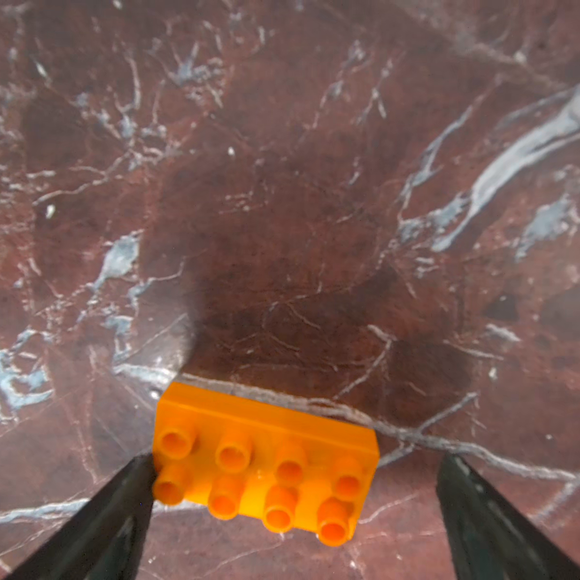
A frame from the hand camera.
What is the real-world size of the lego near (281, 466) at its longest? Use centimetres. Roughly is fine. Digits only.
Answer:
6
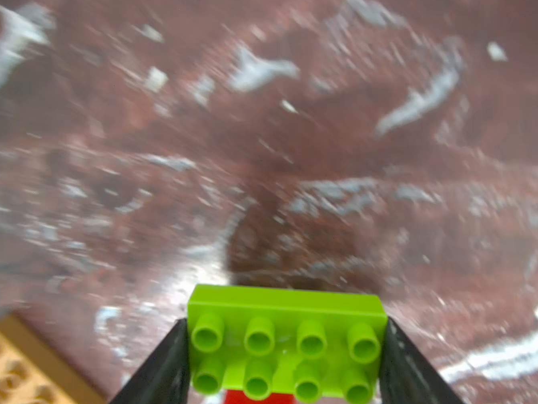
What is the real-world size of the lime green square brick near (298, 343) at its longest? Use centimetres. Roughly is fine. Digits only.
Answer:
6
